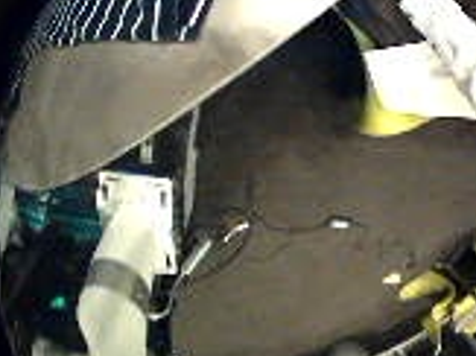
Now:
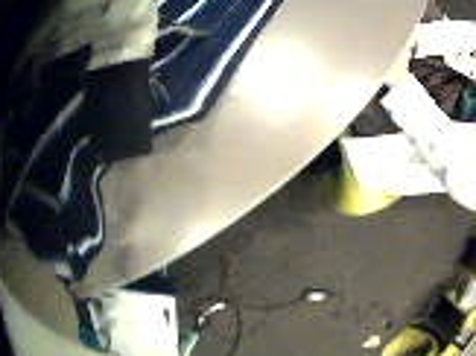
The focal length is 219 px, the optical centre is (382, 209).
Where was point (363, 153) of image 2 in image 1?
[384, 63]
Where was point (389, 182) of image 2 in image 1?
[413, 104]
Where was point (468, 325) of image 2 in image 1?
out of view
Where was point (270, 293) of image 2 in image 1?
[294, 216]
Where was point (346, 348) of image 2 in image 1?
[365, 281]
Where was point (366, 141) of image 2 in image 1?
[388, 52]
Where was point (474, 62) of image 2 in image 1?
out of view
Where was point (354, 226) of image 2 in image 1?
[384, 157]
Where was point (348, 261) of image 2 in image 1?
[375, 192]
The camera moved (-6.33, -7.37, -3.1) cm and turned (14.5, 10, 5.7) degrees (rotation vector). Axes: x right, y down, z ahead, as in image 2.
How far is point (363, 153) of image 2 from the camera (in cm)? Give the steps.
Match in image 1: (384, 63)
Lens distortion: too large to triangulate
Depth by eye ≈ 59.0 cm
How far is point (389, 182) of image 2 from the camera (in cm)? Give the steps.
Match in image 1: (413, 104)
Lens distortion: too large to triangulate
Depth by eye ≈ 63.4 cm
